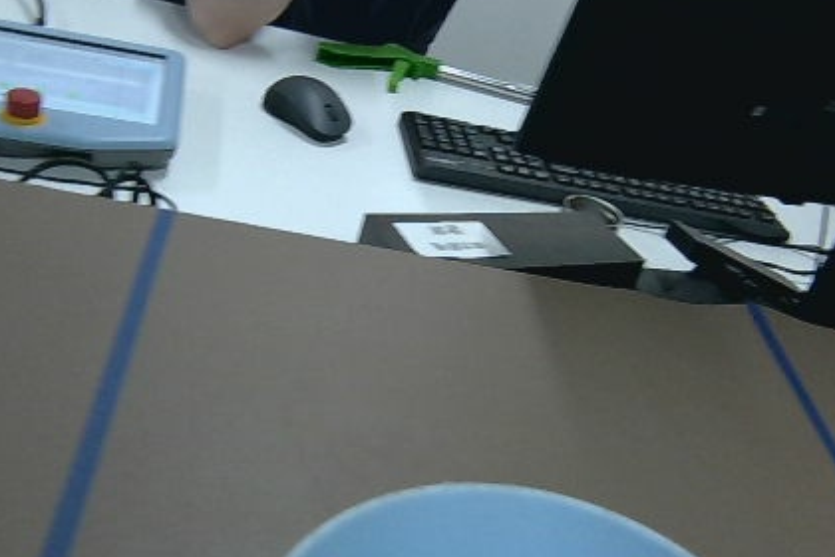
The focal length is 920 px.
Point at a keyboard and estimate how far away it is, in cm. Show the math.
Pixel: (450, 150)
Edges: (403, 142), (776, 217)
Apparent span = sqrt((776 - 403)^2 + (217 - 142)^2) = 380 px
Physical span: about 39.8 cm
Depth = focal length * physical span / apparent span = 920 * 39.8 / 380 = 96.4 cm
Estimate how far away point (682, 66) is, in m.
0.615
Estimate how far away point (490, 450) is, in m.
0.445
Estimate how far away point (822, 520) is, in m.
0.466
